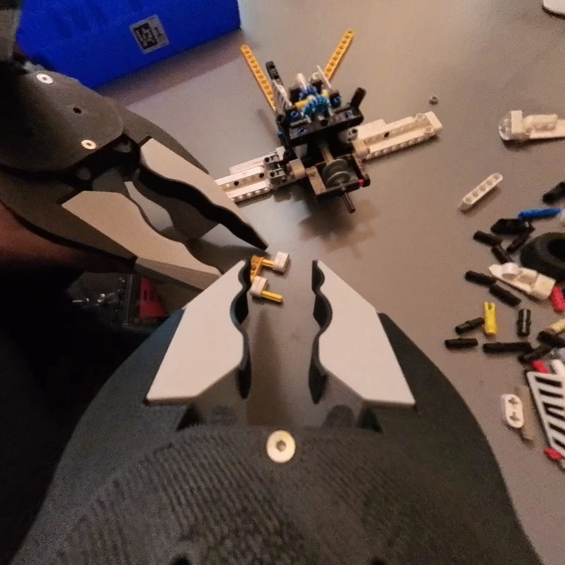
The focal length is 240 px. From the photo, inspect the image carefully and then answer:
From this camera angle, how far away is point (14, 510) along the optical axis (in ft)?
0.421

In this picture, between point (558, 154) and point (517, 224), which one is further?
point (558, 154)

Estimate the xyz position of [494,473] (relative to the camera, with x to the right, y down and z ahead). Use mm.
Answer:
(44, 40, 49)

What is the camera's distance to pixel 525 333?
0.452 ft

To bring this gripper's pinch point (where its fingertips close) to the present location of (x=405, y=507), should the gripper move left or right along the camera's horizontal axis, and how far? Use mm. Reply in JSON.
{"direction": "right", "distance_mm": 22}

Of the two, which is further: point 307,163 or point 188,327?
point 307,163

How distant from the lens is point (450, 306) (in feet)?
0.504

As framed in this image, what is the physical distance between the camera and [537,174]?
0.185 m

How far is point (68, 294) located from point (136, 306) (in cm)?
6.8

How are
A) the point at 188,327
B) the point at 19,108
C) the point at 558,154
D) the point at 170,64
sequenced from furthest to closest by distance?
the point at 170,64 > the point at 558,154 > the point at 19,108 > the point at 188,327

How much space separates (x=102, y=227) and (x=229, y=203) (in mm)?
77

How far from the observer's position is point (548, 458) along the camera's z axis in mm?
117

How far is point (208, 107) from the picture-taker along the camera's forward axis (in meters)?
0.284

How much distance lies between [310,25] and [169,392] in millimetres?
480

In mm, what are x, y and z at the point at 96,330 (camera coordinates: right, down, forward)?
(-152, 39, 194)

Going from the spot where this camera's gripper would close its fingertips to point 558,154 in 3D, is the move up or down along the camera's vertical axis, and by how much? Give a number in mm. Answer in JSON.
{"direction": "up", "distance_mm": 89}

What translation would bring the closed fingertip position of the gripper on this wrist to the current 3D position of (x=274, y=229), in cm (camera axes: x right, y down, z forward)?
(-0.7, -3.0, 4.5)

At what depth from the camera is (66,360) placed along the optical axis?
0.176 metres

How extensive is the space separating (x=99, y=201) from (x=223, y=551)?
0.486 feet

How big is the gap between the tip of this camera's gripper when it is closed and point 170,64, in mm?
389

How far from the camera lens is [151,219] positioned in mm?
221

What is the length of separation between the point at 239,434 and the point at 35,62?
494mm

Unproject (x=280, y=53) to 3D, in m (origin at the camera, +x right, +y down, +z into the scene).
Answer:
(-0.002, -0.303, 0.313)

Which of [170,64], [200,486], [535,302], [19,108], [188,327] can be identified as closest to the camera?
[200,486]

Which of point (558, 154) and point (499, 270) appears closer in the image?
point (499, 270)

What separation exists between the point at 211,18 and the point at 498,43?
365mm

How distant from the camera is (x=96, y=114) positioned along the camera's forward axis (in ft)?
0.442
